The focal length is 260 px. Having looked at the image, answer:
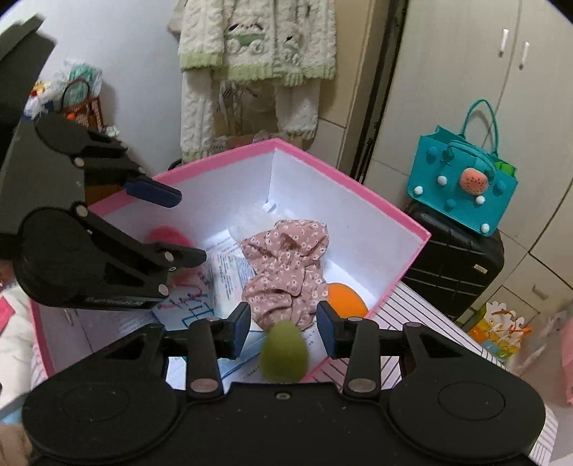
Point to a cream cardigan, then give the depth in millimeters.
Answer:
(258, 47), 623 millimeters

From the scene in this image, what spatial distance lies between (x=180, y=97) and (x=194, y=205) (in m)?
1.247

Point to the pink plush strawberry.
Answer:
[167,235]

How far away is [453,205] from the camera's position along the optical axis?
24.35 inches

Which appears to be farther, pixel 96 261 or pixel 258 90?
pixel 258 90

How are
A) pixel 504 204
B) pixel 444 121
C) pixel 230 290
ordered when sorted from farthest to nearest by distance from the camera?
pixel 444 121 → pixel 504 204 → pixel 230 290

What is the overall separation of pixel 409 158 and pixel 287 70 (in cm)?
50.7

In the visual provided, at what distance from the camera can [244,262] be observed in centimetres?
26.3

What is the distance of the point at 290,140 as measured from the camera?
1.023m

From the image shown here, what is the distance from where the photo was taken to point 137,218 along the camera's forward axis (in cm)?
22.2

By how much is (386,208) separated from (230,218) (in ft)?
0.602

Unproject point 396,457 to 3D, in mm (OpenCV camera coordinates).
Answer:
(20, 37, 34)

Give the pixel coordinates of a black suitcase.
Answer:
(455, 265)

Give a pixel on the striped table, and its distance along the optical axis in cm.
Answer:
(412,308), 28.5 cm

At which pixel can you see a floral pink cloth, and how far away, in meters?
(287, 258), 0.234 meters

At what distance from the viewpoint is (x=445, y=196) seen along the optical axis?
62.5cm

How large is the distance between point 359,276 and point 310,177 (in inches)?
4.75

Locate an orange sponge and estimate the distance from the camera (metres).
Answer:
(346, 296), 0.242 metres

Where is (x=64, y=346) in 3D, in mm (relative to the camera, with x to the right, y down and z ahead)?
(-169, 75, 145)

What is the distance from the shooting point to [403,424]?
0.040 metres

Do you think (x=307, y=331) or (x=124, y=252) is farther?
(x=307, y=331)

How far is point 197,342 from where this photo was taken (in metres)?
0.080

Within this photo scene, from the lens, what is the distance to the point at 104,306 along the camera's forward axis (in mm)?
106
